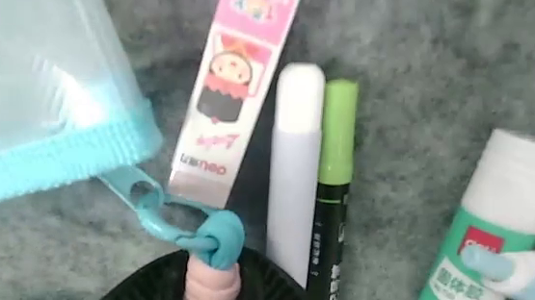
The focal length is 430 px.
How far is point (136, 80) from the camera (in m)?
0.11
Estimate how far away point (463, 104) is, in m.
0.12
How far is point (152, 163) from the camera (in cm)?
12.1
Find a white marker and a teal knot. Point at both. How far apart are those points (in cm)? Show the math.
White marker: pixel (297, 136), depth ≈ 10.7 cm
Teal knot: pixel (223, 227), depth ≈ 11.0 cm
Offset across the image ≈ 2.9 cm
Depth offset = 11.0 - 10.7 = 0.3 cm
Total distance = sqrt(offset across the image^2 + depth offset^2) = sqrt(2.9^2 + 0.3^2) = 2.9 cm
